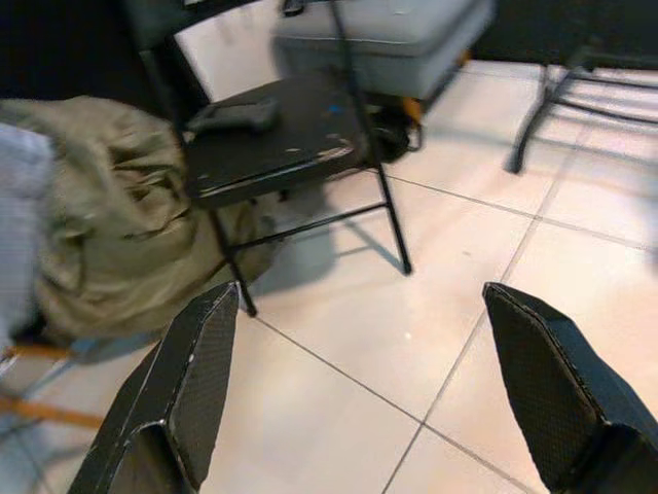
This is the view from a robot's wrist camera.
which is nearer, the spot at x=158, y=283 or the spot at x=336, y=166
Looking at the spot at x=158, y=283 and the spot at x=336, y=166, the camera sits closer to the spot at x=336, y=166.
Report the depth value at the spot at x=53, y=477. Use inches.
In camera coordinates, the spot at x=53, y=477 has a depth of 35.0 in.
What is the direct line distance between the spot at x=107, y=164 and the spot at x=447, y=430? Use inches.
Straight-line distance, the spot at x=107, y=164 to the spot at x=447, y=430: 34.4 in.
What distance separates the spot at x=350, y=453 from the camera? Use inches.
The distance between the lens and the spot at x=350, y=453 is 32.4 in.
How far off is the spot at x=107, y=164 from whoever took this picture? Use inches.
The spot at x=107, y=164 is at a depth of 33.3 in.
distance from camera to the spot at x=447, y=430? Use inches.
In this image, the depth of the spot at x=447, y=430 is roughly 32.3 in.
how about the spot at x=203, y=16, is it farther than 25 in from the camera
yes
